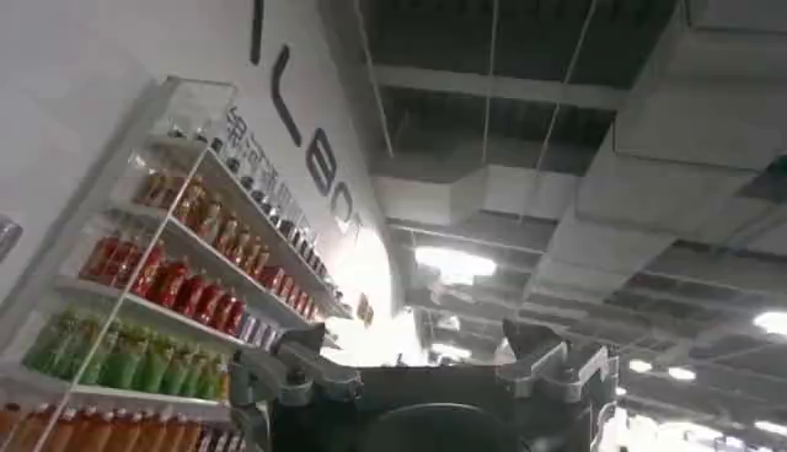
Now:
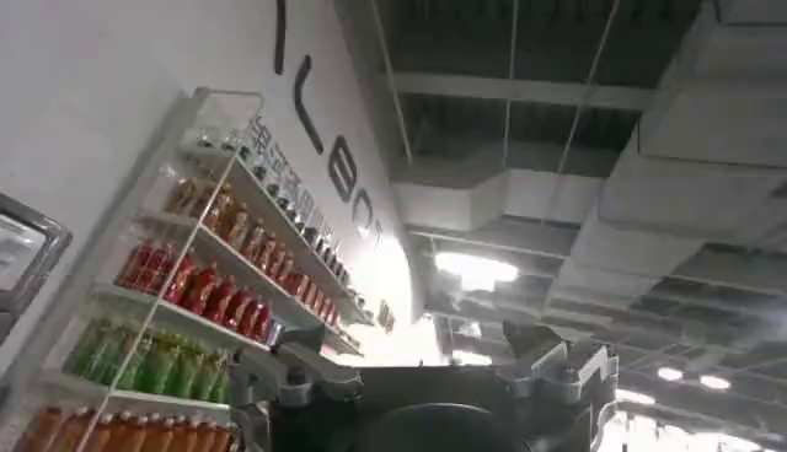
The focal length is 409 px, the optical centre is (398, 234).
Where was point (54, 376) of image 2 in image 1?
[13, 371]
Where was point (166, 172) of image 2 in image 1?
[135, 163]
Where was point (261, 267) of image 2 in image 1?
[234, 260]
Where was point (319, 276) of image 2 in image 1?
[295, 270]
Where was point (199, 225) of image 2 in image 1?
[169, 217]
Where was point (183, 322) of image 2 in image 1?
[152, 316]
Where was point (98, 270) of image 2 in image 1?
[61, 263]
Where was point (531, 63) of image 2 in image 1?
[511, 59]
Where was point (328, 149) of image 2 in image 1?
[307, 141]
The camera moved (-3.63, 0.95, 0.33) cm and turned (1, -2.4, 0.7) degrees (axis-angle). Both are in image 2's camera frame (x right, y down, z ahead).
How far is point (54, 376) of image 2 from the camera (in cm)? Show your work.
In image 1: (13, 371)
Lens distortion: small
With the camera's turn undone = (13, 371) rotated by (-1, 2.4, -0.7) degrees = (44, 378)
Shift in x = 44 - 54 = -10 px
Pixels from centre = 44 - 398 = -354 px
Depth = (focal length * move right - pixels from centre * move ahead) / shift = (409 * (-3.63) - (-354) * 0.33) / (-10) = (-1484.67 - (-116.82)) / (-10) = -1367.85 / (-10) = 136.8 cm
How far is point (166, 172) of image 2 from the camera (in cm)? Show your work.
In image 1: (135, 163)
Lens distortion: small
With the camera's turn undone = (135, 163) rotated by (-1, 2.4, -0.7) degrees = (159, 175)
Shift in x = 159 - 166 = -7 px, too small to triangulate
Depth: about 172.2 cm
